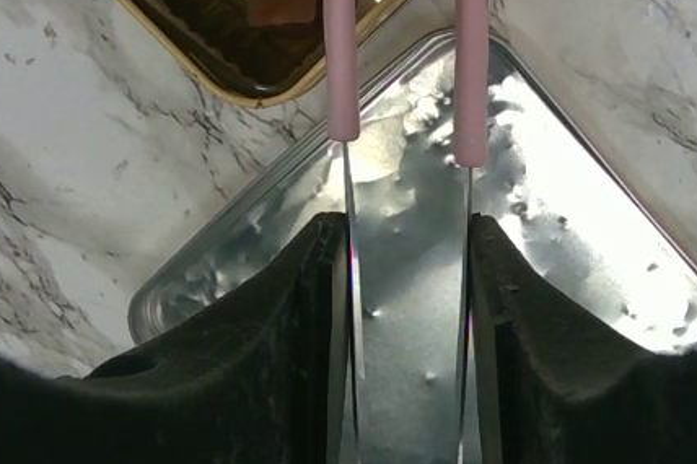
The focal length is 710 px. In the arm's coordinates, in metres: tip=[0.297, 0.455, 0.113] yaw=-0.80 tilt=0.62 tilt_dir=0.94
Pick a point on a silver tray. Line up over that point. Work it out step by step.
Silver tray: pixel (572, 218)
Where the gripper would land: (454, 122)
Offset right in the picture ≈ 0.041 m
Offset up in the picture ≈ -0.034 m
Picture right, in the arm's axes = (cos(yaw), sin(yaw)) = (cos(-0.80), sin(-0.80)) = (0.697, -0.717)
Picture up, in the arm's axes = (-sin(yaw), cos(yaw)) = (0.717, 0.697)
Move = offset right × picture right + offset up × picture up = 0.041 × (0.697, -0.717) + (-0.034) × (0.717, 0.697) = (0.004, -0.053) m
New position = tip + move = (0.297, 0.455) + (0.004, -0.053) = (0.301, 0.402) m
Length of the move = √(0.004² + (-0.053)²) = 0.053 m
Lined up already (within 0.02 m)? 0.053 ≥ 0.02, so no
